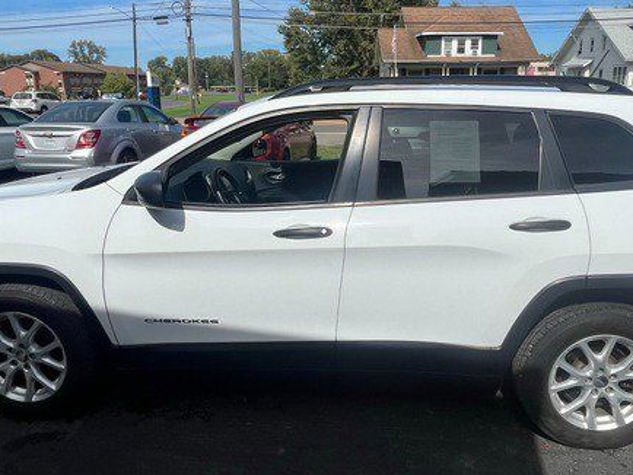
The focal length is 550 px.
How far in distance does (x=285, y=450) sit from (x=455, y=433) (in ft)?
2.95

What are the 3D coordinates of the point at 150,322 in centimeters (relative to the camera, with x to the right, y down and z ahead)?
(-84, 43, 288)

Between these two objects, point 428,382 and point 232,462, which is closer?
point 232,462

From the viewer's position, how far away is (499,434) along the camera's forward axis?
2887mm

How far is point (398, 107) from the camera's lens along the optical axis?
2.75 meters

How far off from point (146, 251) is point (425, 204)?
139 cm

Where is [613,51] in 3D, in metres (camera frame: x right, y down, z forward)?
(23.65, -14.81, 42.44)

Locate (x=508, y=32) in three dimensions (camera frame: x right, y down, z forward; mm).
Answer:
(15246, -16272, 42626)

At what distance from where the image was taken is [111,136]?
10020mm

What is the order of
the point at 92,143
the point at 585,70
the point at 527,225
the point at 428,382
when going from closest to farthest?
the point at 527,225, the point at 428,382, the point at 92,143, the point at 585,70

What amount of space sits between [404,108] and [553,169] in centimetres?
78

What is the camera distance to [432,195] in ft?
8.79

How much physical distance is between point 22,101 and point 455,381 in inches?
1925

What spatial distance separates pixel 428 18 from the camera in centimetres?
4350

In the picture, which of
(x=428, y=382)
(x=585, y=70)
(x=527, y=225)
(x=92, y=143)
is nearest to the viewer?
(x=527, y=225)

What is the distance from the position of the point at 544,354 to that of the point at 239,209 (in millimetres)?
1653

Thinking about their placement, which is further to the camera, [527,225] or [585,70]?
[585,70]

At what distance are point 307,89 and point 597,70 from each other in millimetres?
49956

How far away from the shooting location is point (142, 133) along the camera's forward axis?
10886 mm

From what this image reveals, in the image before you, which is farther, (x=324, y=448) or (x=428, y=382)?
(x=428, y=382)

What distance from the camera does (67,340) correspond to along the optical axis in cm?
296

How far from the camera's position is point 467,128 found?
275 cm

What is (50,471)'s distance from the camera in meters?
2.73
